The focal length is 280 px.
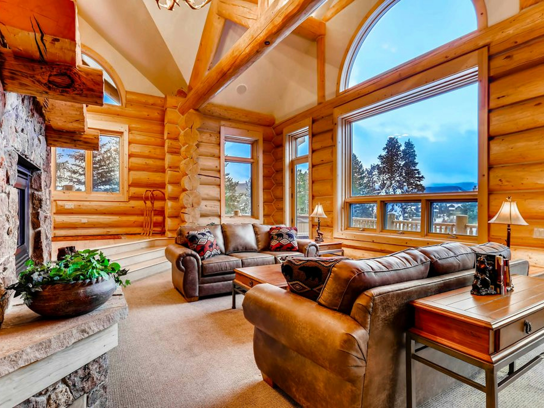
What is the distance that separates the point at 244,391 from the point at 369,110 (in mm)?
4238

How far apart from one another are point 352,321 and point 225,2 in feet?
15.8

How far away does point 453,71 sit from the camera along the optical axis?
3431 millimetres

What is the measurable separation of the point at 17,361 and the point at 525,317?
2257 mm

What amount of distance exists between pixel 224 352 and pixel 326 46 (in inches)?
206

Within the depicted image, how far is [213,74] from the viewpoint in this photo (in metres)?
4.10

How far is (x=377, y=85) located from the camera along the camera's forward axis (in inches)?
169

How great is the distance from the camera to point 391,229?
4.31 m

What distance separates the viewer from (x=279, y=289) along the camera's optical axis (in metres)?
1.76

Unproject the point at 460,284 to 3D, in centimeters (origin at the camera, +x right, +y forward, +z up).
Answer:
(113, 169, -48)

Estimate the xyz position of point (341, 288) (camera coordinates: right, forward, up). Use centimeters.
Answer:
(34, 138, -41)

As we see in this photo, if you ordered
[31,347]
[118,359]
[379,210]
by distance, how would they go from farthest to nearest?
[379,210], [118,359], [31,347]

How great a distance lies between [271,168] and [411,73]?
11.8 feet

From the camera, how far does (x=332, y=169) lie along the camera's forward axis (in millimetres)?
5106

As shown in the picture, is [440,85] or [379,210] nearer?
[440,85]

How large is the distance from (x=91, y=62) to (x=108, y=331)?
5836 mm

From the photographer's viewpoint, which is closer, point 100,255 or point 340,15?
point 100,255

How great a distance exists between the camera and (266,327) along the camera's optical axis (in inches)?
65.4

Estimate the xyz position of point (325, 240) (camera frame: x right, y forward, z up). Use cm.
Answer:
(99, 517, -68)

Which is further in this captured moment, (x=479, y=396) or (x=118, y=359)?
(x=118, y=359)

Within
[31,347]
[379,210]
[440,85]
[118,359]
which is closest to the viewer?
[31,347]

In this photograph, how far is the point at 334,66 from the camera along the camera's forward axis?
507 centimetres

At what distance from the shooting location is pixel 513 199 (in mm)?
2989
